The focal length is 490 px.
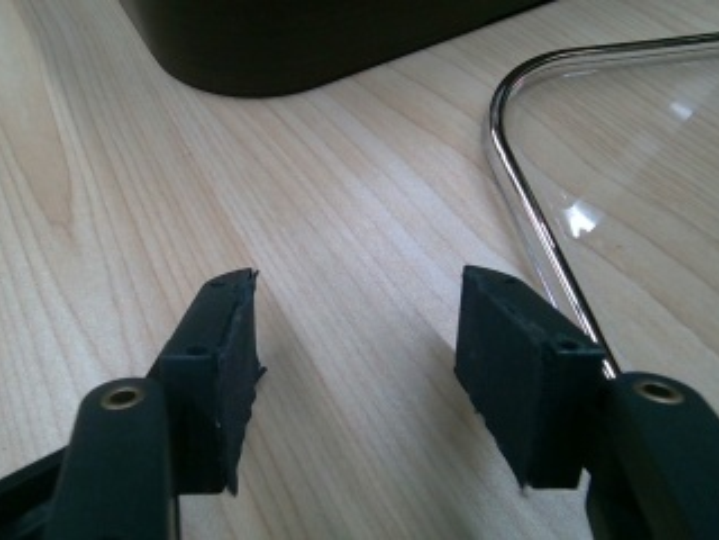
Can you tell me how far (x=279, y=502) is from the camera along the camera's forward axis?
0.09 meters

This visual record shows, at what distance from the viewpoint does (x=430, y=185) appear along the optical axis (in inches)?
5.43

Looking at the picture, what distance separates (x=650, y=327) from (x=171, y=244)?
117mm

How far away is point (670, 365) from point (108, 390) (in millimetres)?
114

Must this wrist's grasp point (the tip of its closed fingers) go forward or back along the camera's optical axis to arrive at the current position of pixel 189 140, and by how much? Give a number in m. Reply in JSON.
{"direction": "forward", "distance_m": 0.029}

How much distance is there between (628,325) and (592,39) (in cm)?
11.3

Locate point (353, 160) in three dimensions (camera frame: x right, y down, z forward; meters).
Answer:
(-0.002, -0.031, 0.141)

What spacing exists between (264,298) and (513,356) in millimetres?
62

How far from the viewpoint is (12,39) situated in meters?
0.16

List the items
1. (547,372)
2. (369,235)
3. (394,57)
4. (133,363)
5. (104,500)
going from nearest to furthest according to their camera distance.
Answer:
(104,500) < (547,372) < (133,363) < (369,235) < (394,57)

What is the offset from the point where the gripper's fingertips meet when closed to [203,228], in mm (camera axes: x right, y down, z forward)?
(-40, -17, 13)

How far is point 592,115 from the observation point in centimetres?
15.6

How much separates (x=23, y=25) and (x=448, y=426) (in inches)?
7.80

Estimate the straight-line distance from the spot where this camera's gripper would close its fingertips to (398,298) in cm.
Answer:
1.2

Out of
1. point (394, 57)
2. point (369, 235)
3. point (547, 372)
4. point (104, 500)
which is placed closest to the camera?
point (104, 500)

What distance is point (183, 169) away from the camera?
13.6cm

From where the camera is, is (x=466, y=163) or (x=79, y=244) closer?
(x=79, y=244)

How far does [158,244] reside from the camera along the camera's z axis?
122mm

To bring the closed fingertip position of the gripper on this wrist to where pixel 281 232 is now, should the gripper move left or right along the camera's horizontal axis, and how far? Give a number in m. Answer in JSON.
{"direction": "left", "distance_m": 0.019}

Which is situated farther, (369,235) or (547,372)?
(369,235)

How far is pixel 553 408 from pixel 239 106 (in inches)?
4.95

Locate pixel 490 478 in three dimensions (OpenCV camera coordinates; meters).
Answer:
(0.026, 0.041, 0.099)

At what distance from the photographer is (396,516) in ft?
0.31

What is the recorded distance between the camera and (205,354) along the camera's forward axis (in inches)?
2.50

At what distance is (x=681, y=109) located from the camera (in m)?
0.16

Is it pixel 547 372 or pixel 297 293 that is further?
pixel 297 293

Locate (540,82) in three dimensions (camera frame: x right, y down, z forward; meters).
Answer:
(0.058, -0.061, 0.164)
